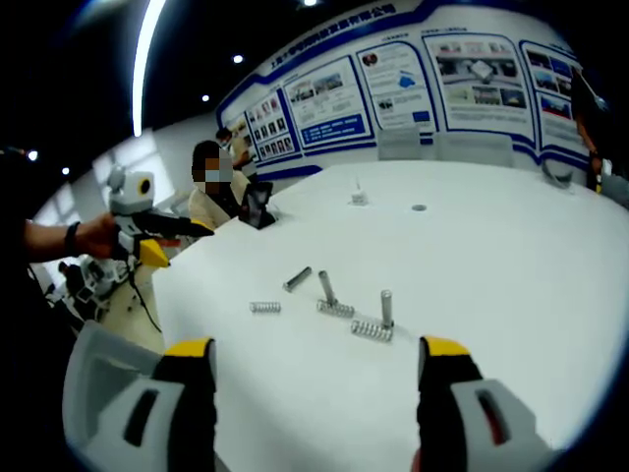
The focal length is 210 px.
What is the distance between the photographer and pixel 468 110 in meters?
1.186

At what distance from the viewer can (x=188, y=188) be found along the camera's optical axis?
3.734 metres

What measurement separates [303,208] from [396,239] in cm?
35.8

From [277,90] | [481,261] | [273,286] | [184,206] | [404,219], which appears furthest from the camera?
[277,90]

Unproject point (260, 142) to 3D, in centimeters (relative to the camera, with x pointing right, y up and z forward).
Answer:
(-100.1, 179.9, 324.9)

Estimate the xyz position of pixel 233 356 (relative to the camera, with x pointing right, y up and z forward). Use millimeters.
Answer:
(-116, -155, 237)

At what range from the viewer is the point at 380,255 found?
349 mm

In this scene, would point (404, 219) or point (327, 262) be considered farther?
point (404, 219)

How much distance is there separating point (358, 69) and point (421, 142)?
104.2 cm

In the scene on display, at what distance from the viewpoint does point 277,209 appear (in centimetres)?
72.4

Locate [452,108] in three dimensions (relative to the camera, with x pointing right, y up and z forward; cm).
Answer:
(123.8, 123.8, 128.3)

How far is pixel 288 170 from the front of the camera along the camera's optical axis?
10.635ft

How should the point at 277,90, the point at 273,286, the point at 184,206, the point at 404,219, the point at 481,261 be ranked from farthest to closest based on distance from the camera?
1. the point at 277,90
2. the point at 184,206
3. the point at 404,219
4. the point at 273,286
5. the point at 481,261

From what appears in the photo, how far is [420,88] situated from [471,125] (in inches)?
23.31

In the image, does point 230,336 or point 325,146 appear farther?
point 325,146

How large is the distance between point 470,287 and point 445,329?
82mm

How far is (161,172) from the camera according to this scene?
322.3 cm

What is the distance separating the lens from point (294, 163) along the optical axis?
306.3cm

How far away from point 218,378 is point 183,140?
16.214 feet

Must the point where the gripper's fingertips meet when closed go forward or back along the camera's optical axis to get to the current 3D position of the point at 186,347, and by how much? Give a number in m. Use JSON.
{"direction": "back", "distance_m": 0.038}

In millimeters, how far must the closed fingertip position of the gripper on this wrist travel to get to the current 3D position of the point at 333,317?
143

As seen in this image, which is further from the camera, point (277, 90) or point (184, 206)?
point (277, 90)

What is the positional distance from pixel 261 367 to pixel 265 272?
0.208 meters

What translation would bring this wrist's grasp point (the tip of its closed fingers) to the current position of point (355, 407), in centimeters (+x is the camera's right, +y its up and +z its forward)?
(3.2, -9.6, 2.5)

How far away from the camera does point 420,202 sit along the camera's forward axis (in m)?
0.486

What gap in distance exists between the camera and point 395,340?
8.08 inches

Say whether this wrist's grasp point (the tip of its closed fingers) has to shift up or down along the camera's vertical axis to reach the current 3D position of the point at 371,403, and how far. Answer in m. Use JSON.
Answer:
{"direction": "down", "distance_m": 0.092}
